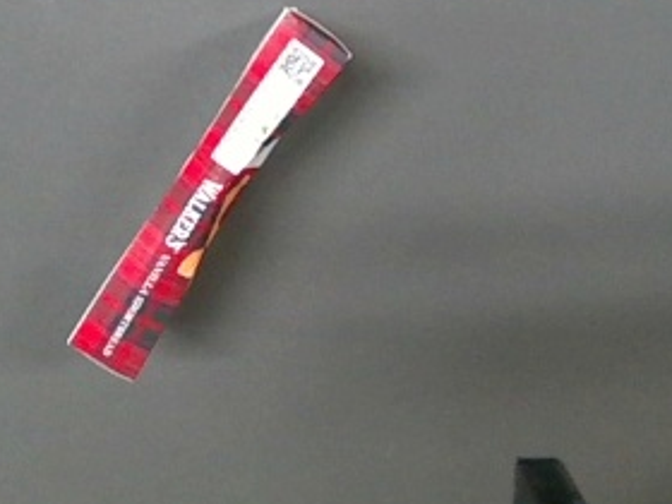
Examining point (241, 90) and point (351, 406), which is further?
point (351, 406)

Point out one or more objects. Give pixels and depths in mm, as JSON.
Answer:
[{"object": "red snack box", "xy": [207, 195], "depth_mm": 489}]

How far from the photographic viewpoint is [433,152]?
0.563 m

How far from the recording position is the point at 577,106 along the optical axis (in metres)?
0.560

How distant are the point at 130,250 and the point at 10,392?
142 mm

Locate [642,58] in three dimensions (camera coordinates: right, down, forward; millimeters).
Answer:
(183, -116, 555)

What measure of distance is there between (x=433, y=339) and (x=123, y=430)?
20.3cm

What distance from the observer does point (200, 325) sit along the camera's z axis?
0.583 metres

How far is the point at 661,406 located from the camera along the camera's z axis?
2.002 feet

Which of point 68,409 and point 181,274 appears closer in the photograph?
point 181,274

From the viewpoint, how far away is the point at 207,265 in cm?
58.2

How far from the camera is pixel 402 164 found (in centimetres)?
56.3

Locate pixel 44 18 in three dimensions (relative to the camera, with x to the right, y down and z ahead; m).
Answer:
(-0.172, -0.138, 0.533)

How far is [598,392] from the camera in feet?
1.986

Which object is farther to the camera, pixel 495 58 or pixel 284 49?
pixel 495 58

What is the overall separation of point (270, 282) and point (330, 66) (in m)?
0.163

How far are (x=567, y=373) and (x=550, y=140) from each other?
14.9 centimetres

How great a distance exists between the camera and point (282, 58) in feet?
1.522
